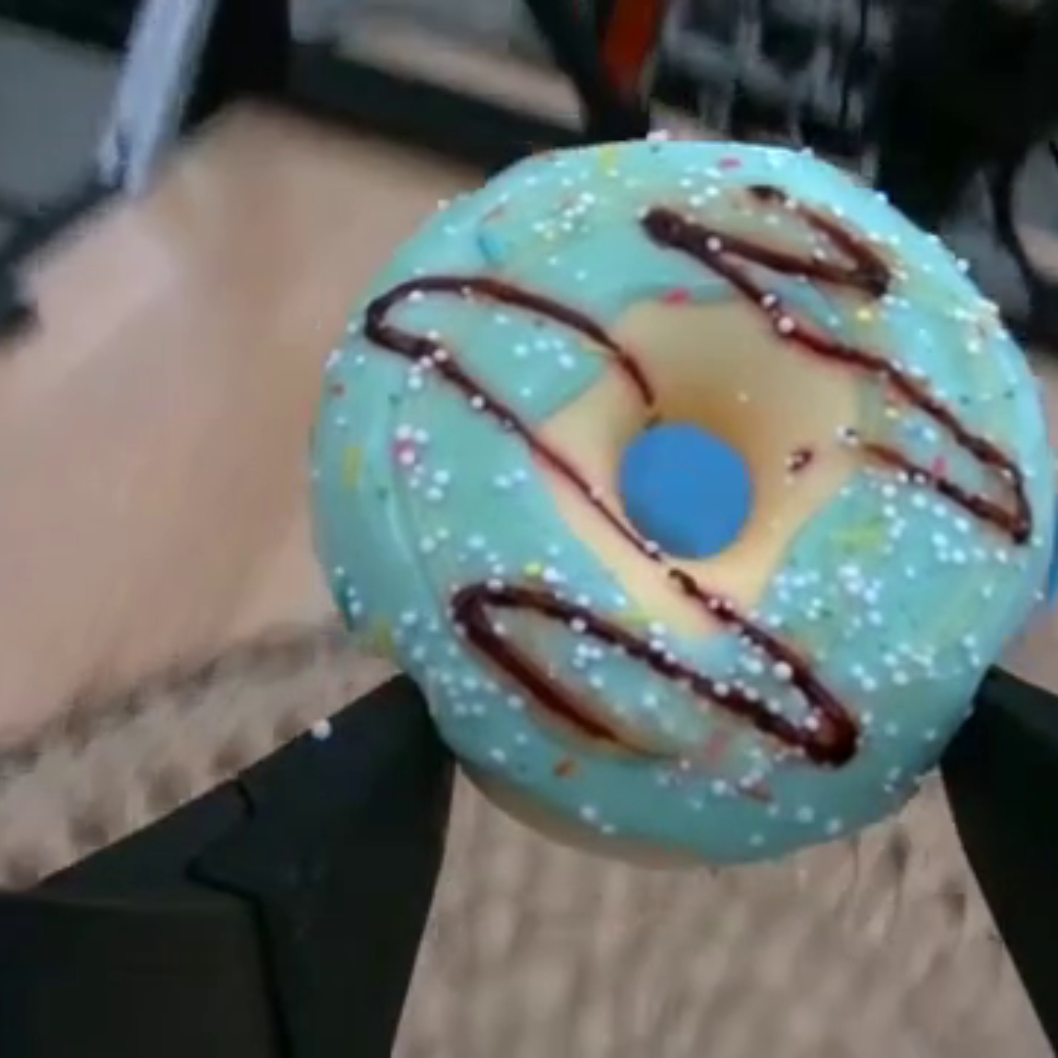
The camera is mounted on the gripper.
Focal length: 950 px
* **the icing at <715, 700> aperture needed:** 7.1 cm
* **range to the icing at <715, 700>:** 8.5 cm
